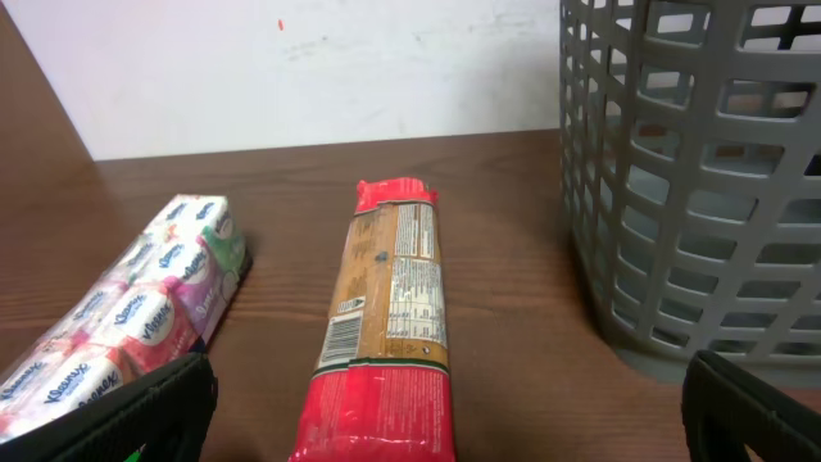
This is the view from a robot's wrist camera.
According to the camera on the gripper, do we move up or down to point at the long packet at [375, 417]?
down
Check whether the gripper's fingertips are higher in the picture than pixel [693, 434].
yes
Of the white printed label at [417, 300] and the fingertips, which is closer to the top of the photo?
the white printed label at [417, 300]
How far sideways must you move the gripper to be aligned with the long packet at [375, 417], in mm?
left: 21 millimeters
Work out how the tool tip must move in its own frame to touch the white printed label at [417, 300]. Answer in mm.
right: 3 millimeters, then down: 105 millimeters, then forward: 178 millimeters
